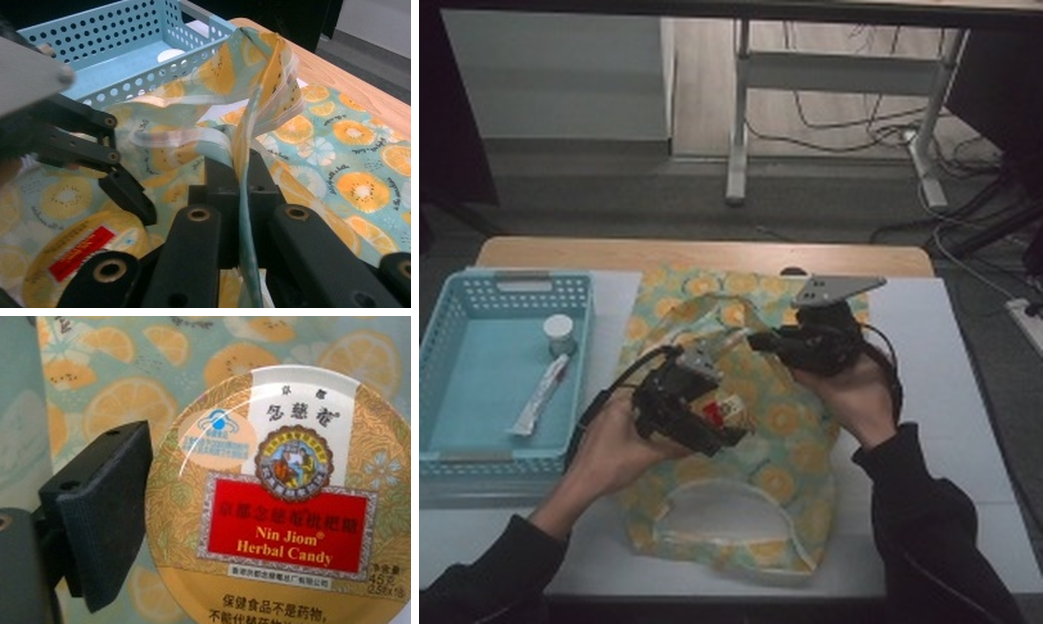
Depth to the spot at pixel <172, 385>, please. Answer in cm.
About 20.9 cm
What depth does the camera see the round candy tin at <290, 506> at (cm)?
About 7.6 cm
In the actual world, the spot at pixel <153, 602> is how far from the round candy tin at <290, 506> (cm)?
About 11.0 cm
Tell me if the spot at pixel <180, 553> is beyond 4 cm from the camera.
Yes
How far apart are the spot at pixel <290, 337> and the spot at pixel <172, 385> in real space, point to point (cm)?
About 7.9 cm
